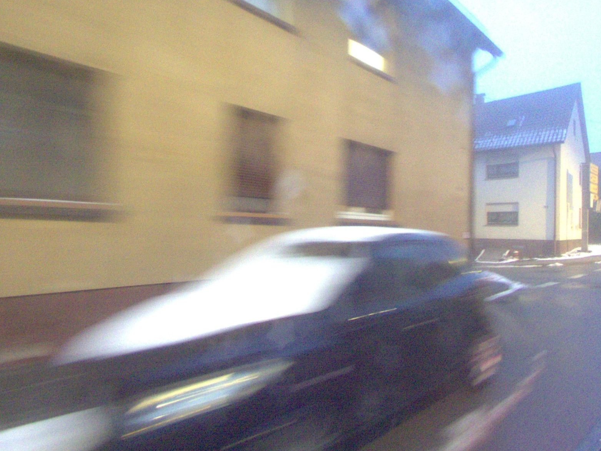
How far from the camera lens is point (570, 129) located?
70.1ft

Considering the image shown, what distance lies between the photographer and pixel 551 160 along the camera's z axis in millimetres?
20738

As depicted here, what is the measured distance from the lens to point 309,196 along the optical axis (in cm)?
647

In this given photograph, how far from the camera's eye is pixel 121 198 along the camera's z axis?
14.6ft

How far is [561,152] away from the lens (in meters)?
20.4

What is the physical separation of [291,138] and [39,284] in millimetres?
3867

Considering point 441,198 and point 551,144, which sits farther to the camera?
point 551,144

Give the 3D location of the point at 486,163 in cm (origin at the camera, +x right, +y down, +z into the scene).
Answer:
(1139, -363, 2308)

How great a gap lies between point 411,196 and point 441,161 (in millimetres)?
1663

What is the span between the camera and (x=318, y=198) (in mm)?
6622

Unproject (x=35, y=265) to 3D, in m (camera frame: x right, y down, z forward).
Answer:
(-2.65, 0.38, 3.88)

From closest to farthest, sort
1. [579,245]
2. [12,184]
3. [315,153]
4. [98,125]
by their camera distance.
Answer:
[12,184]
[98,125]
[315,153]
[579,245]

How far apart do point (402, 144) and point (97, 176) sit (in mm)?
6083

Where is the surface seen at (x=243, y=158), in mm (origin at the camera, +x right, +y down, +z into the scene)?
(-849, -964, 5747)

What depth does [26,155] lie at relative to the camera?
4010mm

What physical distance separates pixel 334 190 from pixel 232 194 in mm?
1993

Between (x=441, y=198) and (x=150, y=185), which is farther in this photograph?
(x=441, y=198)

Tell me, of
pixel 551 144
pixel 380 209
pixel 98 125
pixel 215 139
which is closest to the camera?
pixel 98 125

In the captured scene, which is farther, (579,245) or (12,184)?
(579,245)

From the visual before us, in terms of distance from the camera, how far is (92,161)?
4427 millimetres

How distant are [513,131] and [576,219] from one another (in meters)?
6.44

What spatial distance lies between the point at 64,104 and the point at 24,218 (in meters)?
1.28

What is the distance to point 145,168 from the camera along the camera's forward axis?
182 inches
